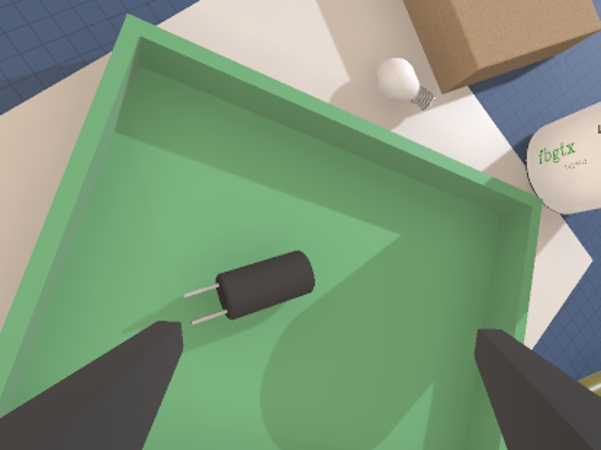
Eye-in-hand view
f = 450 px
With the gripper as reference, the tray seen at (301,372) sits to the left.
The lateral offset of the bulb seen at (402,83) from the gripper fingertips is 4.0 centimetres to the right.
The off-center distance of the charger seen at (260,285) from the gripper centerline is 3.3 centimetres to the left.
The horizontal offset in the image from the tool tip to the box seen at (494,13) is 9.7 centimetres to the right.
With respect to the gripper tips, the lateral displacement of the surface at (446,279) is 7.0 centimetres to the right.
